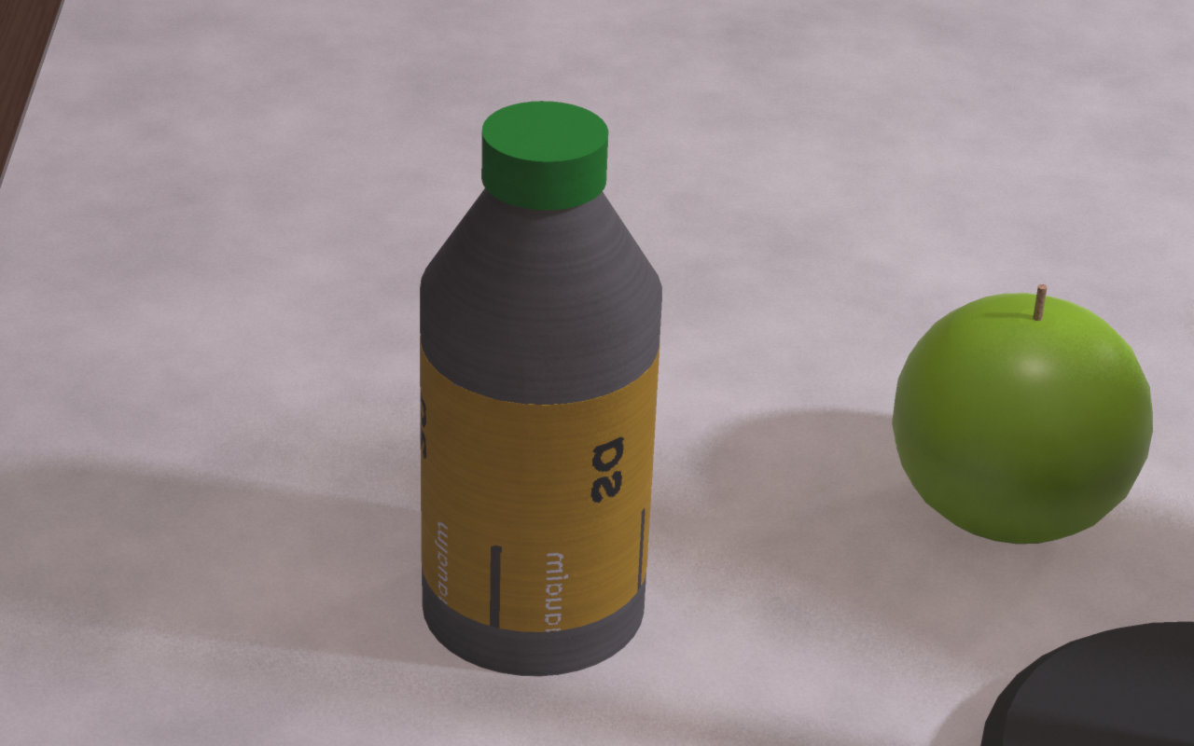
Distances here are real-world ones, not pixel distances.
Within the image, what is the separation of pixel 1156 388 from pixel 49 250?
1.169ft

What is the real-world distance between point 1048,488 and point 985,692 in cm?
5.8

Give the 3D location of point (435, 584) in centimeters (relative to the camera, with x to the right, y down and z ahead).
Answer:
(-4.2, 5.5, 64.1)

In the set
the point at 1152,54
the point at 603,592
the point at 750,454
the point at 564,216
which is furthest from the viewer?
the point at 1152,54

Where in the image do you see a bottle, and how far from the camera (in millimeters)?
[537, 407], 592 millimeters

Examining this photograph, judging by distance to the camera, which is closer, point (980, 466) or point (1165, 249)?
point (980, 466)

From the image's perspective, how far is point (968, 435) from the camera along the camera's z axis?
2.157ft

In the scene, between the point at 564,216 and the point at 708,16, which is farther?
the point at 708,16

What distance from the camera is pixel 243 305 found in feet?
2.566

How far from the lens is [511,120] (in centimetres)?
58.7

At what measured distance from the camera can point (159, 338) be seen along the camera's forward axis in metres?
0.765

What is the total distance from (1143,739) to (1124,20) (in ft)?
1.460

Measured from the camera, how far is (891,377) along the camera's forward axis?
0.761 meters

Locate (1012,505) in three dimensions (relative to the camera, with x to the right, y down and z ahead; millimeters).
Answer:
(111, 36, 661)

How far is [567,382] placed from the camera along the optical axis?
1.933 feet

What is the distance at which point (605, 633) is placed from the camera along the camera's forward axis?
64.1 centimetres

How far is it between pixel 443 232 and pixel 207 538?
6.98 inches

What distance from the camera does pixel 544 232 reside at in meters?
0.582
